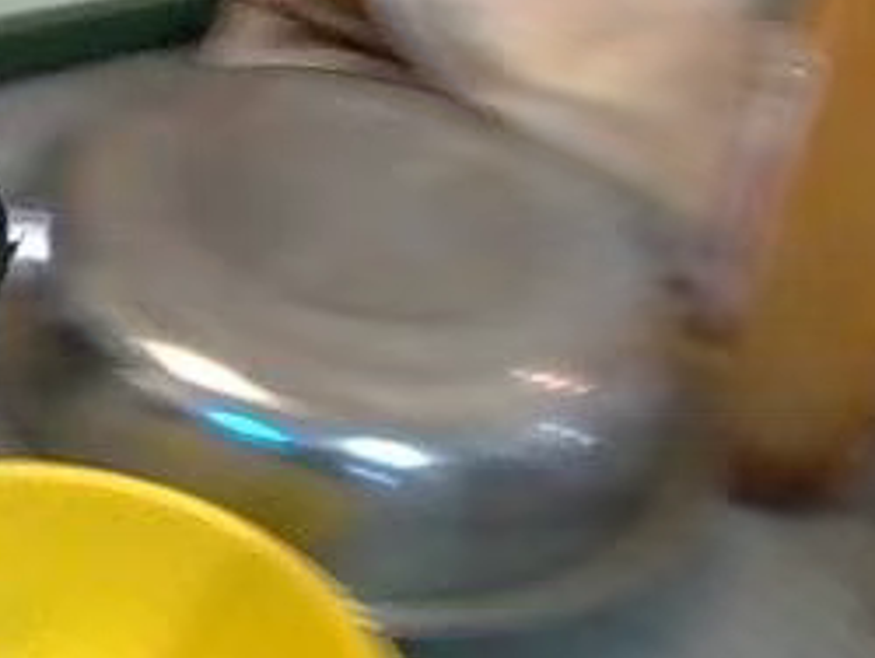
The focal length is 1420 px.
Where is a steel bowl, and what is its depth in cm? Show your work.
Position in the image: (316, 302)
Opposite edges: (25, 175), (706, 503)
Span in pixels = sqrt((706 - 25)^2 + (503 - 175)^2) = 756 px
Actual span: about 16.0 cm
Depth = focal length * actual span / span in pixels = 1420 * 16.0 / 756 = 30.1 cm
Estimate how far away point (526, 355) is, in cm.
27.5
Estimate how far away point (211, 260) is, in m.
0.284
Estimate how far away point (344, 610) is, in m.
0.215
